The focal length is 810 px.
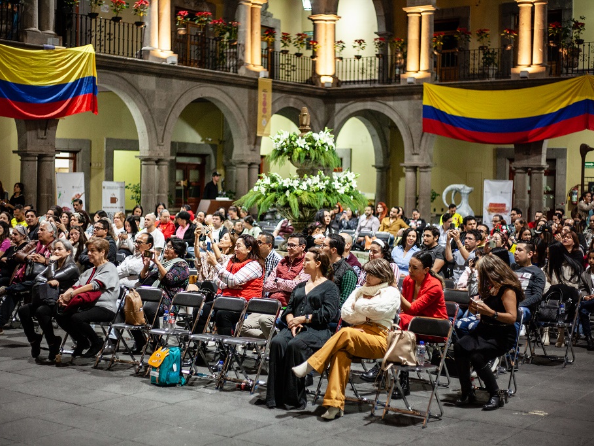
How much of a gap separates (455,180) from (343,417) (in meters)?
18.3

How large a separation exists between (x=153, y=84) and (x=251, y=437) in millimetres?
13276

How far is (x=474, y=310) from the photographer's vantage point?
6494mm

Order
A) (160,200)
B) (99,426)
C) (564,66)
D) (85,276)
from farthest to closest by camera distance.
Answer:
(564,66) → (160,200) → (85,276) → (99,426)

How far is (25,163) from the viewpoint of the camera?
1544cm

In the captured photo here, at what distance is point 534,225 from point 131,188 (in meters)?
10.3

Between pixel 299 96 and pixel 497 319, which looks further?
pixel 299 96

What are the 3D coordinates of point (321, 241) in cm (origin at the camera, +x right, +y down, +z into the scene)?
(27, 20, 869)

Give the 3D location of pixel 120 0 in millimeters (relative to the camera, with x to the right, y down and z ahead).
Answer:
(-3645, -4583, 16658)

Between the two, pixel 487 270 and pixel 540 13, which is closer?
pixel 487 270

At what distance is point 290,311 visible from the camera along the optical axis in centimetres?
690

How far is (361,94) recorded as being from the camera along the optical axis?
21.3m

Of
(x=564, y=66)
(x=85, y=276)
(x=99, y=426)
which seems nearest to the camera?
(x=99, y=426)

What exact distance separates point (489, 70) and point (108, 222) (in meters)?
14.7

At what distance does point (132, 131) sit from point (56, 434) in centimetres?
1594

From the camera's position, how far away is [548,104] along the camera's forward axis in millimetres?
17833

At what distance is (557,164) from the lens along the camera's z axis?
73.7ft

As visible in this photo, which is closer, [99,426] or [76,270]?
[99,426]

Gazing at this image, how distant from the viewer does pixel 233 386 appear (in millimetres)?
7038

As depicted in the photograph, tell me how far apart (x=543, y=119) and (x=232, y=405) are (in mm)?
13534

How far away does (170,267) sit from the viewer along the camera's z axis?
8.48m

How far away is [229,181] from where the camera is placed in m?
22.8

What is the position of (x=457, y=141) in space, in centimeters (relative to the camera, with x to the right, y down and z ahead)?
(468, -238, 2373)
